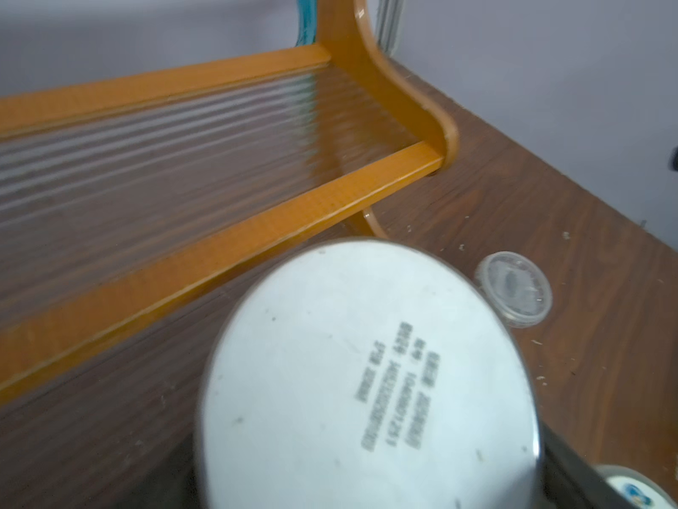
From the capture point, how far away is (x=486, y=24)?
0.470 meters

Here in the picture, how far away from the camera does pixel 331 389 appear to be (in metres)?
0.066

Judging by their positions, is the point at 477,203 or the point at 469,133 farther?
the point at 469,133

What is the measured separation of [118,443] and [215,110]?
0.745ft

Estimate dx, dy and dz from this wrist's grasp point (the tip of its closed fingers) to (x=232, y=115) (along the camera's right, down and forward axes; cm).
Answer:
(-7.6, -13.2, 9.1)

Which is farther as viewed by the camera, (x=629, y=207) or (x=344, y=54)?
(x=629, y=207)

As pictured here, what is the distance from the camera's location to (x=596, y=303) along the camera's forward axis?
32.7cm

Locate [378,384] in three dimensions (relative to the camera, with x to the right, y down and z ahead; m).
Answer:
(0.010, 0.029, 0.068)

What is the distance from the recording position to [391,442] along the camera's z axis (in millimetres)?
61

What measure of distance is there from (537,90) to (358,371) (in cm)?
59.9

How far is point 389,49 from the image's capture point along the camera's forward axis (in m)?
0.612

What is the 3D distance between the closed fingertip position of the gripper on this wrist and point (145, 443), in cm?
20.7

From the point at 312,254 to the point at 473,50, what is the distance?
0.603 m

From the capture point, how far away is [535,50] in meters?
0.441

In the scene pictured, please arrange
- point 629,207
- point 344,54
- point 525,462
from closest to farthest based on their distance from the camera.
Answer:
point 525,462 < point 344,54 < point 629,207

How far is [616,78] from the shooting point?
0.389m

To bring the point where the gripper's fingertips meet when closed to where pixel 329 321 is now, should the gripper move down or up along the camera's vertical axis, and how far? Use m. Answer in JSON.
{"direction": "up", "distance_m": 0.033}

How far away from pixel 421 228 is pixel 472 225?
0.247ft

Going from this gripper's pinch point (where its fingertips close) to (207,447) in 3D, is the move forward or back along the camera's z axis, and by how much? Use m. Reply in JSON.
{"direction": "back", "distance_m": 0.038}

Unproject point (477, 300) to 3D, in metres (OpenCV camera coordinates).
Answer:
(0.040, 0.013, 0.079)

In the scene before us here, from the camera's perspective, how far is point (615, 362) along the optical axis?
291 mm

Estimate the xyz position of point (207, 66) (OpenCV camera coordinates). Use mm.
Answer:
(-90, -121, 203)

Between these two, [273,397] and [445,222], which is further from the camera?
[445,222]

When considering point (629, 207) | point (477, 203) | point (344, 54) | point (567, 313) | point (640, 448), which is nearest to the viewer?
point (344, 54)

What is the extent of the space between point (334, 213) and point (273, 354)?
0.088 metres

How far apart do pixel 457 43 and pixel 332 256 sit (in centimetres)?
61.1

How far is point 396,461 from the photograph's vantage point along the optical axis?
0.194ft
